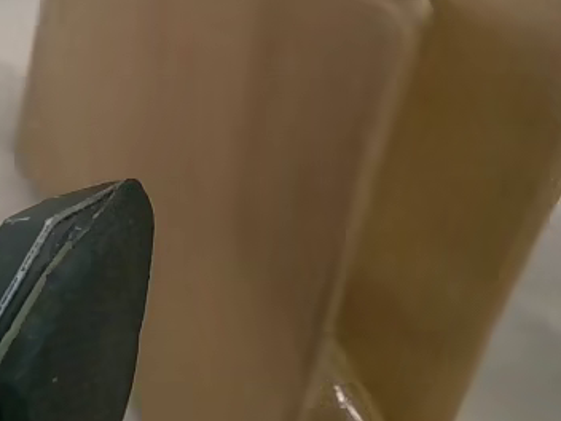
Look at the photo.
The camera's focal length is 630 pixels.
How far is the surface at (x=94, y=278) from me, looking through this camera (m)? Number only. 0.074
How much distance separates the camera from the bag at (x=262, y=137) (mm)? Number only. 116
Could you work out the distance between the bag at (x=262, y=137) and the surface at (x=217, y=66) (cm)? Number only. 2.0
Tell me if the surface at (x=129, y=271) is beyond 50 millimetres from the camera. Yes
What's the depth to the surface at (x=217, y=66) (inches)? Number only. 4.9
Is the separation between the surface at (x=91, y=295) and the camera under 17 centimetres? Yes
